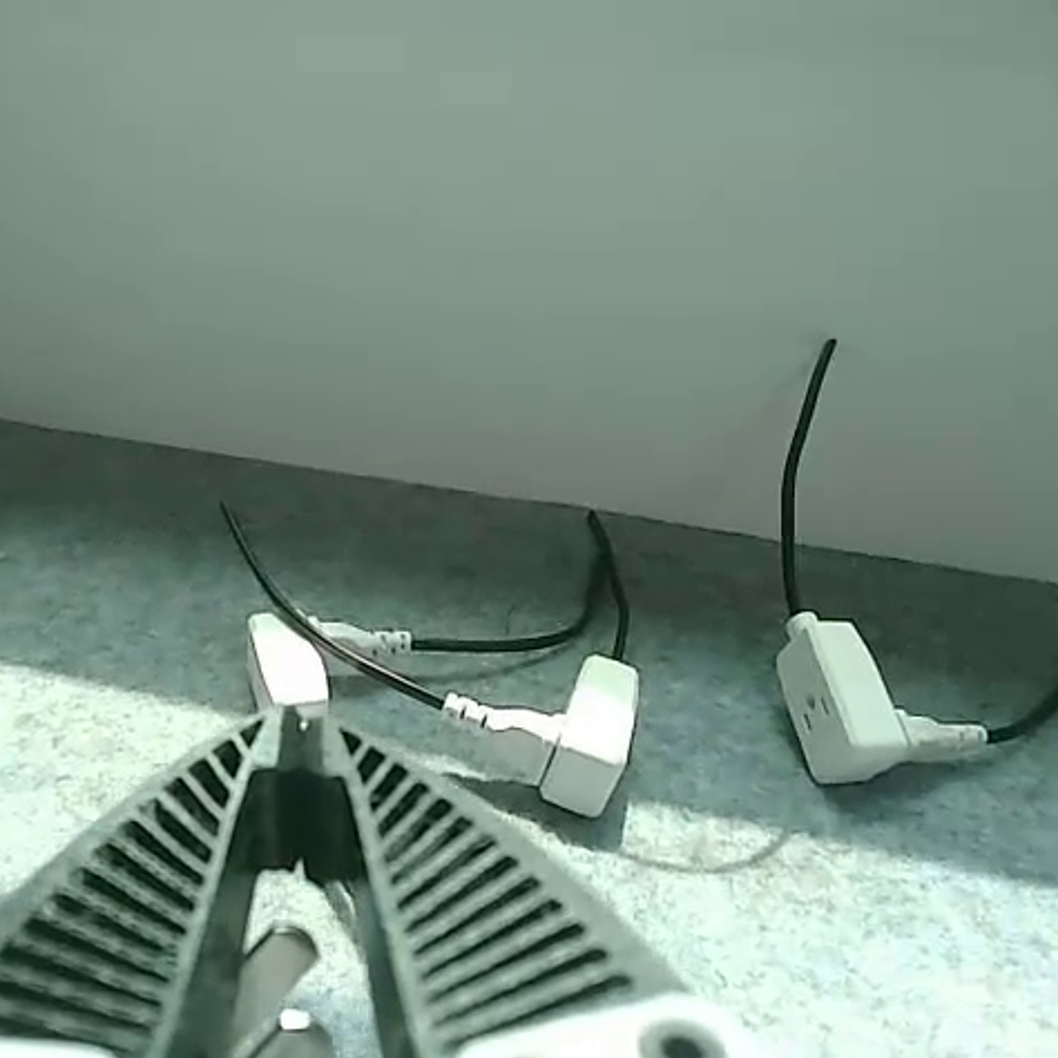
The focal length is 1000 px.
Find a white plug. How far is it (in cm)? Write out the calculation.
Position in the image: (851, 731)
Edge pixels: (812, 777), (885, 686)
Size in the image = √((885 - 812)² + (777 - 686)²) = 117 px
Physical size ≈ 3.8 cm
Depth = focal length × physical size / size in the image = 1000 × 3.8 / 117 = 32.5 cm
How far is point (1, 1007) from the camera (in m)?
0.078
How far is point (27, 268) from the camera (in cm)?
48.5
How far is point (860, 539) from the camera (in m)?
0.456
